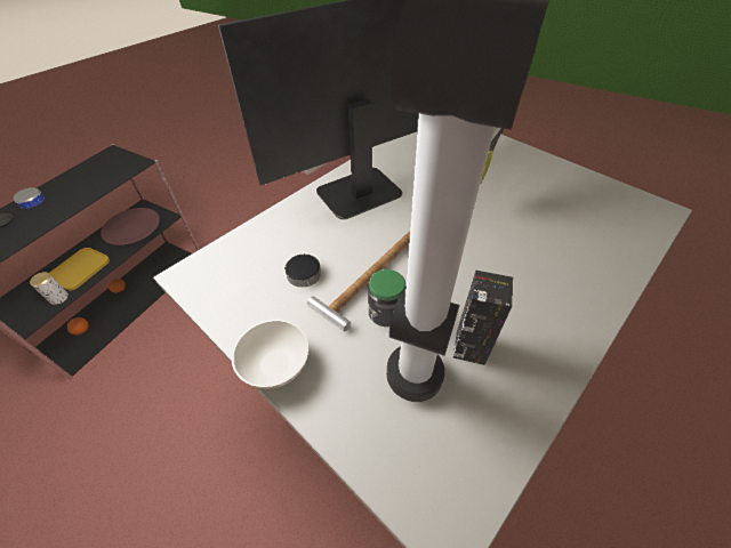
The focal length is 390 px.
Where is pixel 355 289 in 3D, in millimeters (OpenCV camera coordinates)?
(-22, 36, 899)

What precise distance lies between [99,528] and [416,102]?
1648 millimetres

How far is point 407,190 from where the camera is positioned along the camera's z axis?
117.5 cm

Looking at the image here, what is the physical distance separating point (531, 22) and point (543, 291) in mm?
764

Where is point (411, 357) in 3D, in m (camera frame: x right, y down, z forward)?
(0.080, 0.144, 0.672)

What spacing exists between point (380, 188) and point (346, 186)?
0.10 meters

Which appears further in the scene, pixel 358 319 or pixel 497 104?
pixel 358 319

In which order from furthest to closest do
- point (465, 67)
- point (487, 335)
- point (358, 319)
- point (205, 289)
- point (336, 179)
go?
point (336, 179) > point (205, 289) > point (358, 319) > point (487, 335) > point (465, 67)

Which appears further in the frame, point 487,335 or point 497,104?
point 487,335

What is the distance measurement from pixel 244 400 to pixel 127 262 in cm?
107.8

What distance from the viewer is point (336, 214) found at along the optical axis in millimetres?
1092

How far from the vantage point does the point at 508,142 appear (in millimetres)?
1343

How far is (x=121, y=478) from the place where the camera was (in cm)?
137.5

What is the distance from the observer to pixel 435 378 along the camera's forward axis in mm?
741

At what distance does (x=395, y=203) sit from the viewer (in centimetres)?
113.4

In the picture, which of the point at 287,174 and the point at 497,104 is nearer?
the point at 497,104

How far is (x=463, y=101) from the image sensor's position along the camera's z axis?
0.930 ft

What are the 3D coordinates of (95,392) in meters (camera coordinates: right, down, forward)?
(-1.096, 0.480, 1.585)

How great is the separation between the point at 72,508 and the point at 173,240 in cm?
129.1

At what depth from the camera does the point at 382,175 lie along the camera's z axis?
3.965ft

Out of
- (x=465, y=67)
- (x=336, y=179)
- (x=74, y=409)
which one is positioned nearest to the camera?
(x=465, y=67)

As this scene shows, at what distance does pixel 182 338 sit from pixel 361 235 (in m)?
1.14

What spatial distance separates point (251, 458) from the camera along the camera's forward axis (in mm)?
1415
